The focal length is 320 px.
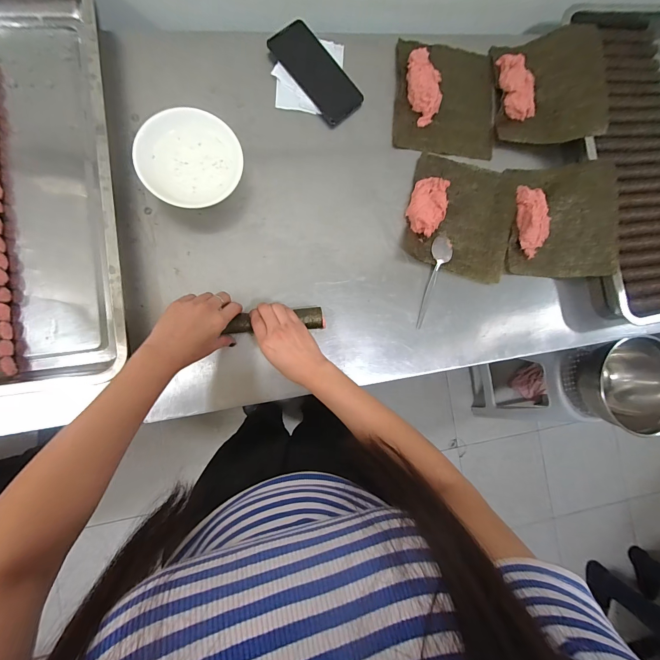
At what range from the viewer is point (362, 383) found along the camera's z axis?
51.9 centimetres

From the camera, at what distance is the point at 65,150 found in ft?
1.536

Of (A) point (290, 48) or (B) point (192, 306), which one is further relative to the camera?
(A) point (290, 48)

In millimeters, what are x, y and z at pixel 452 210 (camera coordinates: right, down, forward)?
(213, -207, 549)

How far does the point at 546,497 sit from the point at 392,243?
1.469m

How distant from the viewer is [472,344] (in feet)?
1.790

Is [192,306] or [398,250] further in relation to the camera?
[398,250]

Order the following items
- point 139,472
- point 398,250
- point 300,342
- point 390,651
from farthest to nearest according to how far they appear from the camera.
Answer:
point 139,472 > point 398,250 > point 300,342 > point 390,651

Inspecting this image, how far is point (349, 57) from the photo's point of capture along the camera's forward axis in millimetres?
552

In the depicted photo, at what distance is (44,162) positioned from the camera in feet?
1.522

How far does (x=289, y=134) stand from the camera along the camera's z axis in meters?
0.532

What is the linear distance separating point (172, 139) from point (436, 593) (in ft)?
1.935

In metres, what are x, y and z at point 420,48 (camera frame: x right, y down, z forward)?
(0.156, -0.482, 0.548)

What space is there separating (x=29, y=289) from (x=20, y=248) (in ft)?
0.204

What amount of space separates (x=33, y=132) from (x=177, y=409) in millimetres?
455

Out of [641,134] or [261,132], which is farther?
[641,134]

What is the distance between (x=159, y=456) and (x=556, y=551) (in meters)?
1.653

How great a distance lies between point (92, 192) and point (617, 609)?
2.143 m

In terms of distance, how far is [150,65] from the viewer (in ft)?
1.664

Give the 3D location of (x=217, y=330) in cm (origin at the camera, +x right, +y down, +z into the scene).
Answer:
(-14.4, 0.0, 40.6)

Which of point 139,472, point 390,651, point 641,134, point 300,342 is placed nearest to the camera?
point 390,651

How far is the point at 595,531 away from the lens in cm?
135.9

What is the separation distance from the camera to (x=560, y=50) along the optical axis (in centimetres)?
56.3
